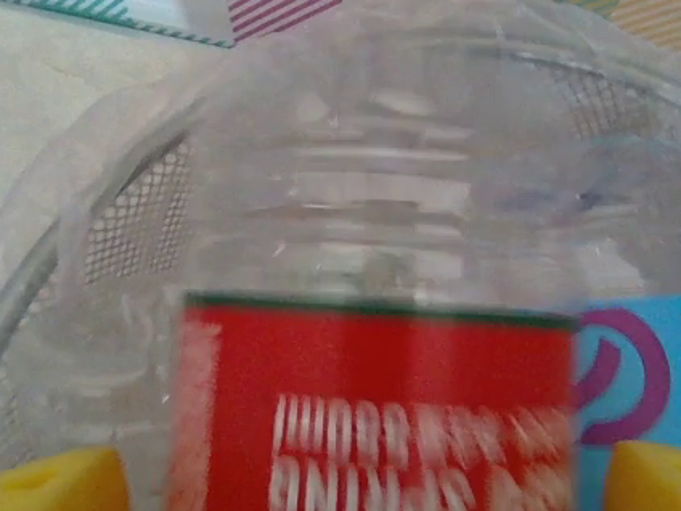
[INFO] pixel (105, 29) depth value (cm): 50.5
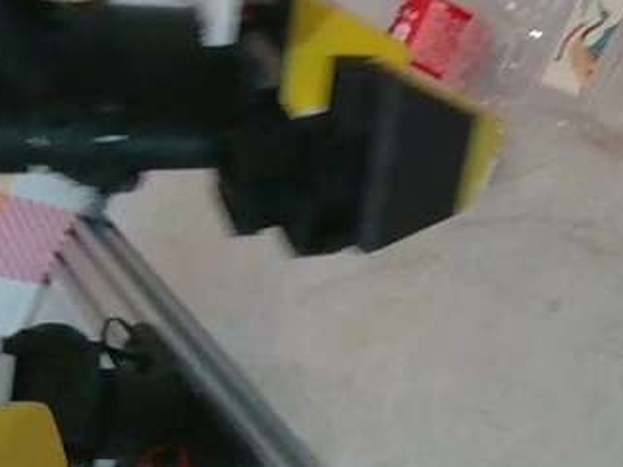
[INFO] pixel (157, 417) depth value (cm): 57.4
